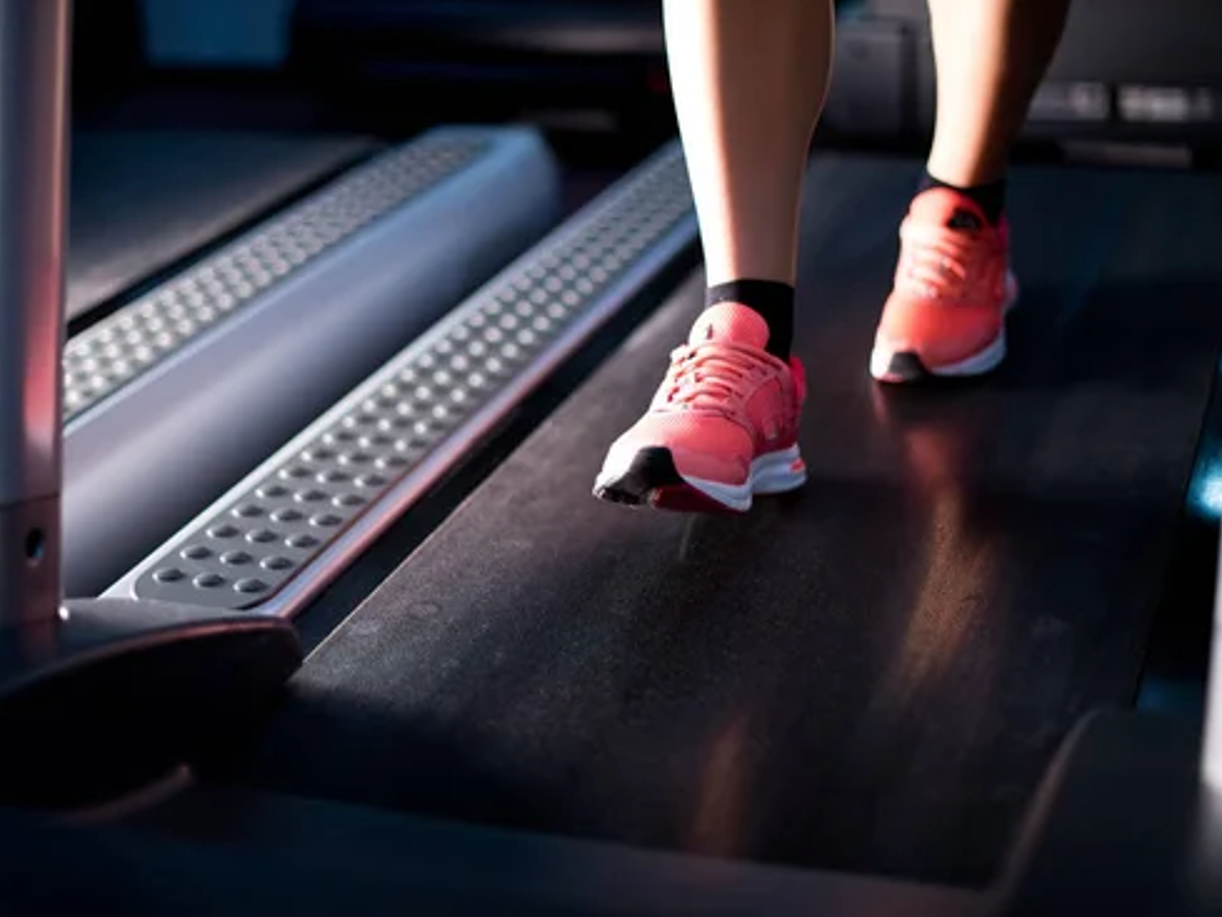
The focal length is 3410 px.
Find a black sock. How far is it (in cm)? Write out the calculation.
Location: (765, 306)
Opposite edges: (720, 283), (790, 333)
Size in the image = √((790 - 720)² + (333 - 283)²) = 86 px
True size ≈ 6.8 cm
Distance = focal length × true size / size in the image = 3410 × 6.8 / 86 = 269.6 cm
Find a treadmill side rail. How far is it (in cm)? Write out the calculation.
Location: (421, 408)
Opposite edges: (186, 603), (685, 188)
Size in the image = √((685 - 186)² + (603 - 188)²) = 649 px
True size ≈ 56.4 cm
Distance = focal length × true size / size in the image = 3410 × 56.4 / 649 = 296.3 cm
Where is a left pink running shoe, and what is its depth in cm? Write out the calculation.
Location: (713, 423)
Opposite edges: (650, 503), (765, 323)
Size in the image = √((765 - 650)² + (503 - 323)²) = 214 px
True size ≈ 16.5 cm
Distance = focal length × true size / size in the image = 3410 × 16.5 / 214 = 262.9 cm
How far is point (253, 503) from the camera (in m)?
2.743
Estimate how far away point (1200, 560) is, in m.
2.626
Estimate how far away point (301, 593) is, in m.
2.566
